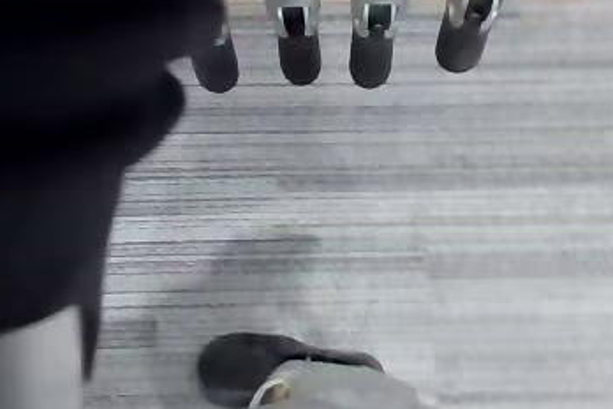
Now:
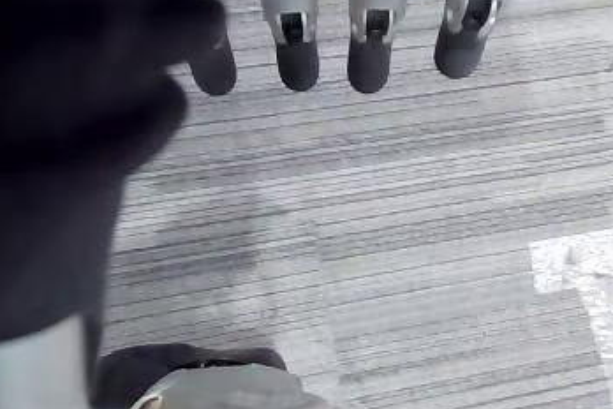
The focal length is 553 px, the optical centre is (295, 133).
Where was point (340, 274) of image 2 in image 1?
[446, 294]
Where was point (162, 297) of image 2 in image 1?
[273, 287]
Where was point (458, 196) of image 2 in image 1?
[575, 233]
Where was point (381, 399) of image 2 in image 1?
out of view
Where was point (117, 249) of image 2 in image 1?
[236, 237]
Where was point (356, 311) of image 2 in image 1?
[460, 332]
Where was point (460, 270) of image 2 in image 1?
[572, 308]
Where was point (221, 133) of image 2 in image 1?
[341, 142]
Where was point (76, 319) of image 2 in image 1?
on the gripper
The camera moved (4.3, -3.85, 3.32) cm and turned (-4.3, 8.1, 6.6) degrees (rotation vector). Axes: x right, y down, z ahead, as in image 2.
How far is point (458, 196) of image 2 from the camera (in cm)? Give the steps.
Match in image 1: (575, 233)
Lens distortion: small
With the camera's turn undone = (575, 233) rotated by (4.3, -8.1, -6.6) degrees = (488, 160)
Parallax in y = 160 − 196 = -36 px
Pixels from centre = 160 − 133 = 27 px
Depth = (focal length × move down − pixels from centre × move ahead) / parallax = (553 × (-3.85) − 27 × 3.32) / (-36) = (-2129.05 − 89.64) / (-36) = -2218.69 / (-36) = 61.6 cm
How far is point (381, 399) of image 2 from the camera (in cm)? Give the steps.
Match in image 1: out of view, so can't triangulate
Depth ≈ 54.5 cm
